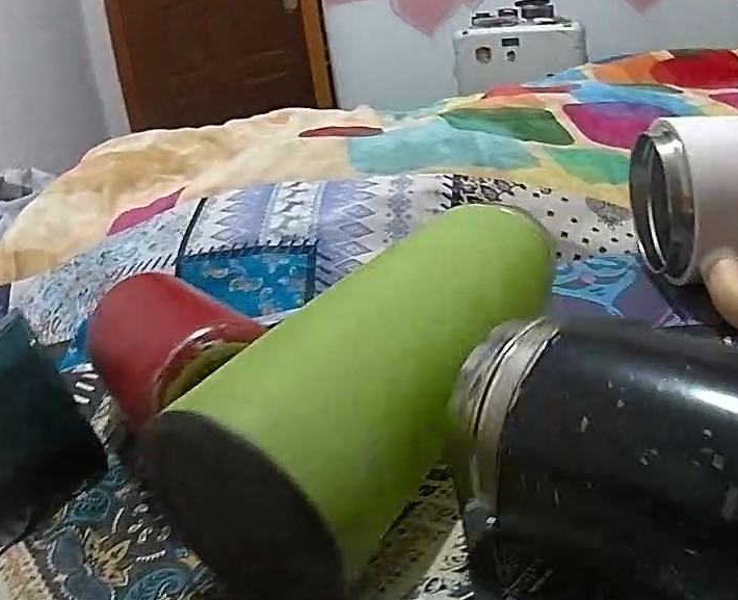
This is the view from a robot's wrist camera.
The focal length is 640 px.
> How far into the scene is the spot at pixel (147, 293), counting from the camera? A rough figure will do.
0.26 metres
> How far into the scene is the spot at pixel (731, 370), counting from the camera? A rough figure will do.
0.11 metres
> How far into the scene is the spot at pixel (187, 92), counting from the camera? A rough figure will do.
2.67 metres
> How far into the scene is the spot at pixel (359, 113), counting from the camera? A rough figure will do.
1.09 metres
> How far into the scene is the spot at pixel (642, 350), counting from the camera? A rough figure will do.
0.13 metres
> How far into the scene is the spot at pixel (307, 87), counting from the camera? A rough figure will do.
2.66 metres
